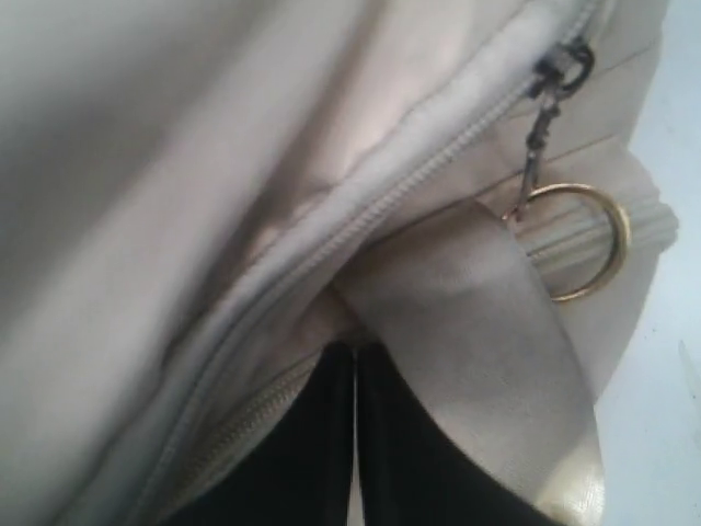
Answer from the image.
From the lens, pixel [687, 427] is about 23.9 centimetres away.
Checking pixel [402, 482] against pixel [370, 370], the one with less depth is pixel [402, 482].
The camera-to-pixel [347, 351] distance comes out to 11.1 centimetres.
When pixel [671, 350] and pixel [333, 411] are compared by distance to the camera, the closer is pixel [333, 411].
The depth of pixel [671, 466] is 23.0 centimetres.
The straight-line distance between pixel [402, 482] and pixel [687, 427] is 22.9 centimetres.
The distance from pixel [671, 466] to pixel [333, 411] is 21.1 centimetres.
